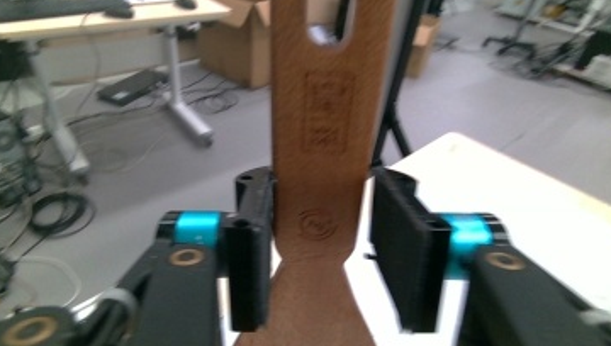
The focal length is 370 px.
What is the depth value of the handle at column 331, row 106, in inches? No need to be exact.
The handle at column 331, row 106 has a depth from the camera of 4 inches.
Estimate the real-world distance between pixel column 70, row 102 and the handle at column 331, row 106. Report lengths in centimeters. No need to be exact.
The direct distance between pixel column 70, row 102 and the handle at column 331, row 106 works out to 231 centimeters.
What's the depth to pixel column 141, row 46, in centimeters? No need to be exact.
The camera is separated from pixel column 141, row 46 by 173 centimeters.
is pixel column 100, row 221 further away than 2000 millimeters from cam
no
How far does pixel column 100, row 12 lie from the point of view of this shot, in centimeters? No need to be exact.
Pixel column 100, row 12 has a depth from the camera of 124 centimeters.
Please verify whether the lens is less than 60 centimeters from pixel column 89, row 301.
no
